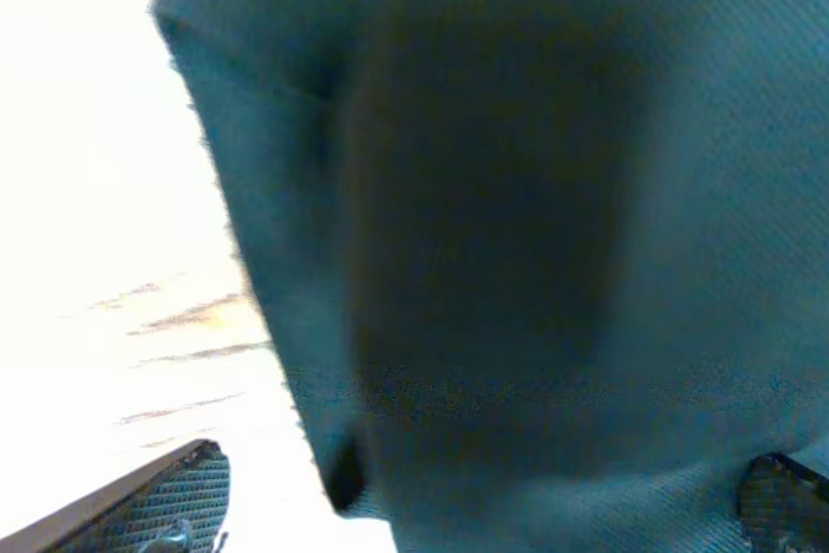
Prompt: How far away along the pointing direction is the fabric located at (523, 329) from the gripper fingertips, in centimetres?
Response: 1.2

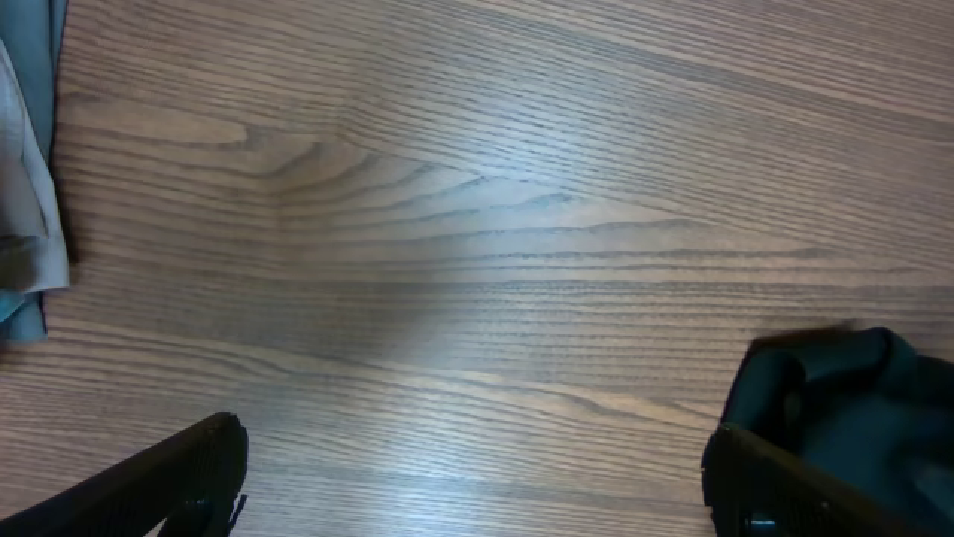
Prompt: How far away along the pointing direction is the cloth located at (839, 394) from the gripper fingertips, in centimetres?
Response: 16.6

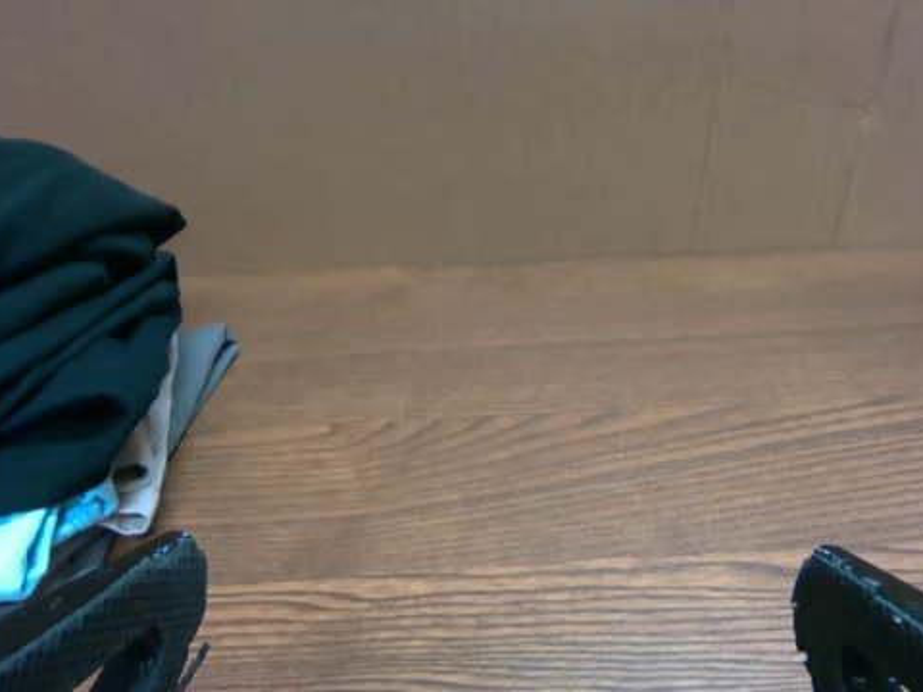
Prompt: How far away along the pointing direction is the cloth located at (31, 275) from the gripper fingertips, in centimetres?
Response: 21.4

